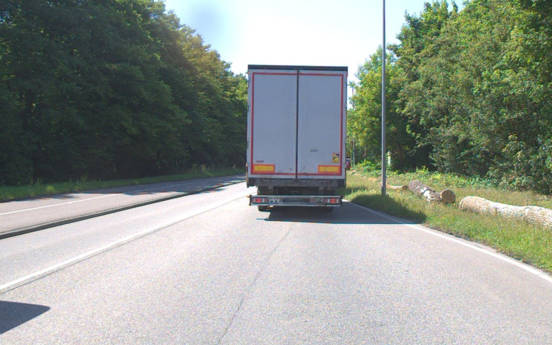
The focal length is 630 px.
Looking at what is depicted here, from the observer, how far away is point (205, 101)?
6616 cm

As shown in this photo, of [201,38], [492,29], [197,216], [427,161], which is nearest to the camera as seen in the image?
[197,216]

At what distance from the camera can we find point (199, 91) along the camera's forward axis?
65.8 meters

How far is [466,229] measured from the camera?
12581 mm

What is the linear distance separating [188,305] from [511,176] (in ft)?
72.7

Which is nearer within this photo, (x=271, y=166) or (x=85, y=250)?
(x=85, y=250)

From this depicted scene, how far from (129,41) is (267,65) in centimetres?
3043

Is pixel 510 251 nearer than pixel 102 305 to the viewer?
No

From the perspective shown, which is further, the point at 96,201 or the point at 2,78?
the point at 2,78

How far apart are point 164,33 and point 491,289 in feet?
166

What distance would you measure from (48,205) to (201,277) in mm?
15166

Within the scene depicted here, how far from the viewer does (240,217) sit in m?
16.8

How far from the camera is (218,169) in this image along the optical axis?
6634cm

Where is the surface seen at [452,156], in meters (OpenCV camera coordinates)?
(12.12, -1.05, 42.88)

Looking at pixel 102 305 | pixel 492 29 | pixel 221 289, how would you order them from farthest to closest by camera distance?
1. pixel 492 29
2. pixel 221 289
3. pixel 102 305

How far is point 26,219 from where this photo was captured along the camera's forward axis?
17690 millimetres

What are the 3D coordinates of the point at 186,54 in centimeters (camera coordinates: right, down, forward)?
(-913, -1152, 6583)

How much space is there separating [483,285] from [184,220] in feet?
31.4

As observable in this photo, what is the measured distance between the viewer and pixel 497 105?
26384 mm

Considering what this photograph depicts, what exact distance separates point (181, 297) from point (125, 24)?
36226 millimetres

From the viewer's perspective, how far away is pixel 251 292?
746 cm

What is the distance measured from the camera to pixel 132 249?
11.0m

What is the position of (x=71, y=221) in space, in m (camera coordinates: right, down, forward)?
(-5.57, 1.28, 17.83)
